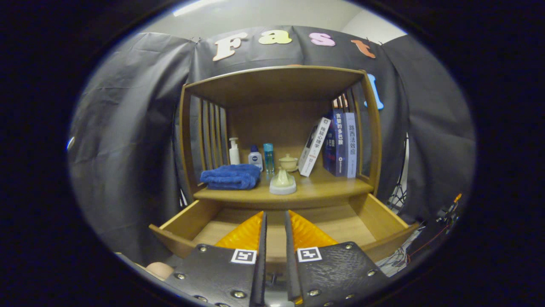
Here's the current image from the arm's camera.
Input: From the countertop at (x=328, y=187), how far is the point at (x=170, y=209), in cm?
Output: Approximately 82.0 centimeters.
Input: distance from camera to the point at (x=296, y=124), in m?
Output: Approximately 0.648 meters.
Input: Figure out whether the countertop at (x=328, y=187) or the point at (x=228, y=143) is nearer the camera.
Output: The countertop at (x=328, y=187).
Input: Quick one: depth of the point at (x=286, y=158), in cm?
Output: Approximately 57.7 centimeters.
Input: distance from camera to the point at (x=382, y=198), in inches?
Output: Approximately 29.7 inches.
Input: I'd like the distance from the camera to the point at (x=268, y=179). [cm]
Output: Approximately 50.5 centimeters.
